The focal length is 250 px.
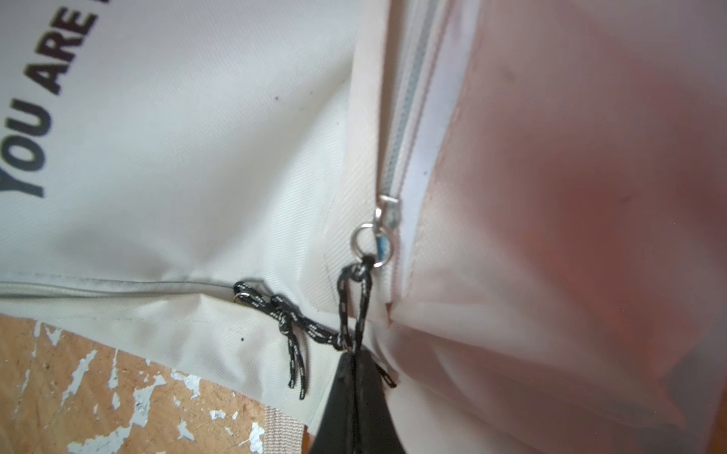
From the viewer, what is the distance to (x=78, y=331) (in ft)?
0.487

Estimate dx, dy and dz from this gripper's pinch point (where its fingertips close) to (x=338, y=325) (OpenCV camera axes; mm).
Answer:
(-10, -2, 32)

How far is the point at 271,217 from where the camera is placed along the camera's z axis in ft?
0.358

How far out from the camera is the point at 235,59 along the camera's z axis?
0.266ft

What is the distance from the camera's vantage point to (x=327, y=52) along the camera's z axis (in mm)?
77

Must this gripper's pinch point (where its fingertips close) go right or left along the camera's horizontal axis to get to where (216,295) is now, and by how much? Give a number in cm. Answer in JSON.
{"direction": "left", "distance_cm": 7.7}

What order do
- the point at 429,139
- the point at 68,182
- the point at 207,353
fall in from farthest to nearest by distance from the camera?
the point at 207,353 → the point at 68,182 → the point at 429,139

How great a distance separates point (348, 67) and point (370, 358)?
3.47 inches

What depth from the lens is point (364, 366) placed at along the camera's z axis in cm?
8.2

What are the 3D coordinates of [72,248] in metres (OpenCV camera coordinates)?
(-0.121, 0.011, 0.109)

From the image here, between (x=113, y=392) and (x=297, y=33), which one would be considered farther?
(x=113, y=392)

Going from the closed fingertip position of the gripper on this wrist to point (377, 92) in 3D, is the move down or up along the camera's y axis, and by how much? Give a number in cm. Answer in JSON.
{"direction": "up", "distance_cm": 8.3}

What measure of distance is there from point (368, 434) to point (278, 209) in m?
0.078

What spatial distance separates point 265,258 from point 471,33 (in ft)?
0.369

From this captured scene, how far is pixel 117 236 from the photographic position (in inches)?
4.27

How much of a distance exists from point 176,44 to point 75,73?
0.135 ft

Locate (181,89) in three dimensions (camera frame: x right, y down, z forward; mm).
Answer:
(-59, -42, 85)

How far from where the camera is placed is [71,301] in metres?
0.131

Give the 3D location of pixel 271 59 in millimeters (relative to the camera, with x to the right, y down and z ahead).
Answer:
(-26, -47, 79)

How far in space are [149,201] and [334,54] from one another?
0.088 metres

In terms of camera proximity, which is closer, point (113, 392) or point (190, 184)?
point (190, 184)

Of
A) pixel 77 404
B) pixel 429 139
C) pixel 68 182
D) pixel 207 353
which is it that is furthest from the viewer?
pixel 77 404

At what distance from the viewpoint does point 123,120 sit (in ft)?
0.294

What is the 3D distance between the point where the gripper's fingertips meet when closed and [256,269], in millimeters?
68

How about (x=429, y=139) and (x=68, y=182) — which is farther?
(x=68, y=182)

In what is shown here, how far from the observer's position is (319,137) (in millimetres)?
88

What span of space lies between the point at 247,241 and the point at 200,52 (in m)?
0.071
